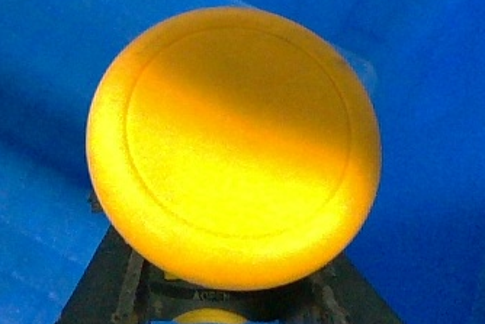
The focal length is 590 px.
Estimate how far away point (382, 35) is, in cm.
32.6
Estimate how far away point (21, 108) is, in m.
0.333
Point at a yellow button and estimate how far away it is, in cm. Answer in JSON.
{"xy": [233, 138], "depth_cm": 7.0}
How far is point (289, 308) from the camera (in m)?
0.085
